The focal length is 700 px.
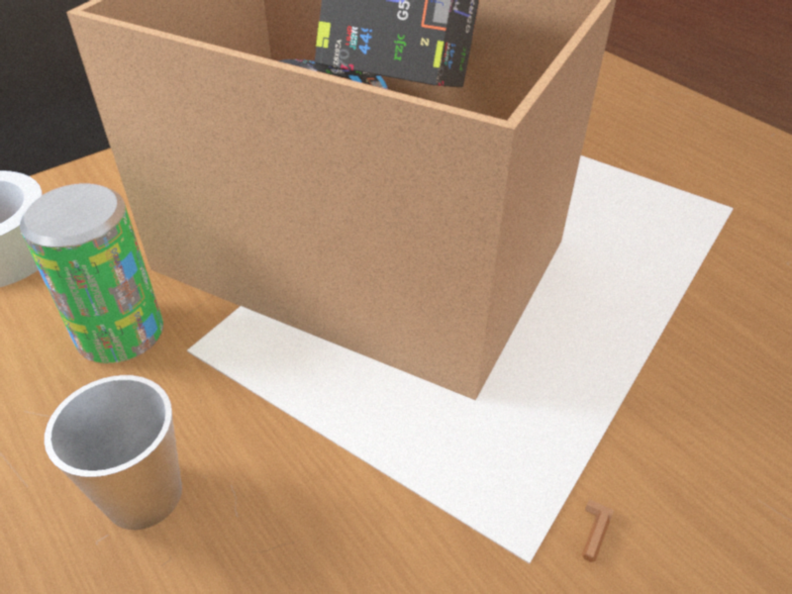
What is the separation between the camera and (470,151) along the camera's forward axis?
1.197 feet

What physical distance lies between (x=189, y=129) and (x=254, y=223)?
0.075 m

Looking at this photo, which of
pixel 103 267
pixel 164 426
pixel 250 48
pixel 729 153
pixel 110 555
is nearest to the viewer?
pixel 164 426

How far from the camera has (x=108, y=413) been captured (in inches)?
16.68

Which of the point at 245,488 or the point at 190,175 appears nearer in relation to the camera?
the point at 245,488

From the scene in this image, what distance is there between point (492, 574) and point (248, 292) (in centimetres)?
27.6

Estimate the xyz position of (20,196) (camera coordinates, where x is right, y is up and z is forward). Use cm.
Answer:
(-33.1, 8.8, 61.4)

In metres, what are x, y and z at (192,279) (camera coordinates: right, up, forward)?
(-0.167, 0.014, 0.574)

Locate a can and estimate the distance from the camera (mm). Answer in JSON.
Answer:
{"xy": [94, 271], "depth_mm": 458}

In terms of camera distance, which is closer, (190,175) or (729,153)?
(190,175)

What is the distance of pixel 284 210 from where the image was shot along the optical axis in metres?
0.464

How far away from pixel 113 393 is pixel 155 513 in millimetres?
77

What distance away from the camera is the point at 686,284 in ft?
1.923

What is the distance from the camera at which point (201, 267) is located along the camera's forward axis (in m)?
0.556

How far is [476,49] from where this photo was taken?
54.0cm

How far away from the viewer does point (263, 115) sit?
1.371 ft

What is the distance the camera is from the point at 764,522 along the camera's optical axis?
435 mm

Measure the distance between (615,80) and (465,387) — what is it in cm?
52.7
